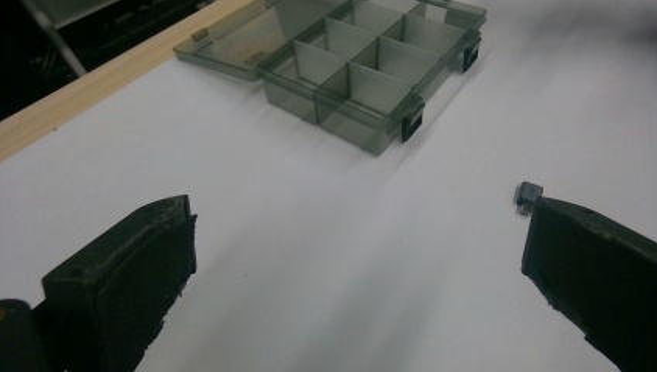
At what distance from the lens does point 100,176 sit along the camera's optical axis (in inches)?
11.08

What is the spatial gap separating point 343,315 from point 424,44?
10.77 inches

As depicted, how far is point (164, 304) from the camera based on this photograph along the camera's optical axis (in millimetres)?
71

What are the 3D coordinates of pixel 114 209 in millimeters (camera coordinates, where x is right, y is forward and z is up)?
(-166, 261, -18)

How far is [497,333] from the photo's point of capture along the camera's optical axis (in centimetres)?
19.7

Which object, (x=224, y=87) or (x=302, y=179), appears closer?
(x=302, y=179)

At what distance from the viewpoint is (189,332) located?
0.206m

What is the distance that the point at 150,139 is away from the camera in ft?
1.000

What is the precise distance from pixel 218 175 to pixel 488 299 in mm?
215

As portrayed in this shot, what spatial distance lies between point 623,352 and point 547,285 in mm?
19

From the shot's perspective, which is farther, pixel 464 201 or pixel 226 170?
pixel 226 170

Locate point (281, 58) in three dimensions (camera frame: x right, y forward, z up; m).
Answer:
(-0.044, 0.315, 0.119)

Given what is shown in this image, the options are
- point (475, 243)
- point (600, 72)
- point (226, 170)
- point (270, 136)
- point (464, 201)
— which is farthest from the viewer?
point (600, 72)

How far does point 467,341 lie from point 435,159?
0.451 feet

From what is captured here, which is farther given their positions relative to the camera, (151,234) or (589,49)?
(589,49)

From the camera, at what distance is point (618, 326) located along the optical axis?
6.6 centimetres

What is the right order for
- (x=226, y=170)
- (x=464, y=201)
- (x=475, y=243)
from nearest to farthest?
(x=475, y=243)
(x=464, y=201)
(x=226, y=170)

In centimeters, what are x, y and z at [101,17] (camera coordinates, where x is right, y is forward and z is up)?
(-111.9, 165.4, 83.1)

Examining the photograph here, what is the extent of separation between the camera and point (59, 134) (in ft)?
1.028

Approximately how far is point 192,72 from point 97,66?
153.8 centimetres

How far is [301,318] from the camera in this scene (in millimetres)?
207

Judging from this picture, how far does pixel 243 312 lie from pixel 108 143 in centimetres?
20.9

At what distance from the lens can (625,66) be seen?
33.3 cm
